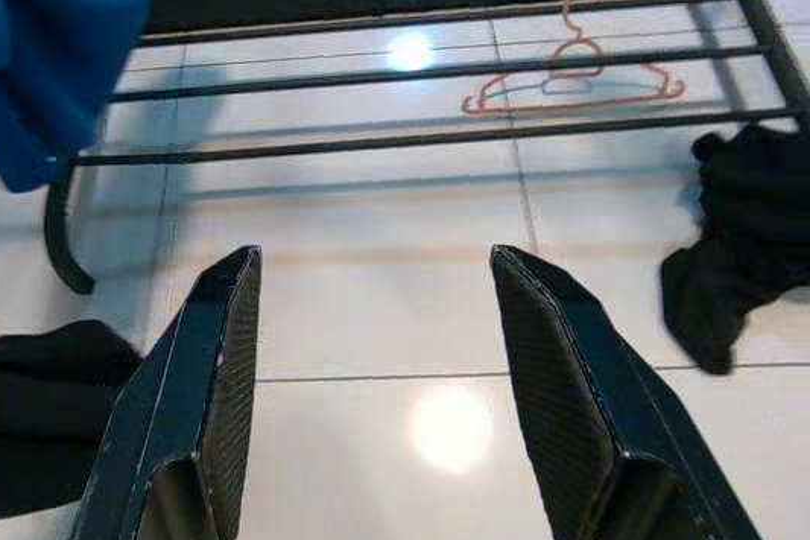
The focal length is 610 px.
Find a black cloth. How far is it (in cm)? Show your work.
Location: (751, 256)
Edge pixels: (735, 139), (735, 339)
Span in pixels = 339 - 139 = 200 px
Actual span ≈ 26.4 cm
Distance = focal length · actual span / span in pixels = 610 · 26.4 / 200 = 80.5 cm
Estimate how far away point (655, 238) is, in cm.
87.7
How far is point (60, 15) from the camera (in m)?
0.435
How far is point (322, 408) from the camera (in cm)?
80.6
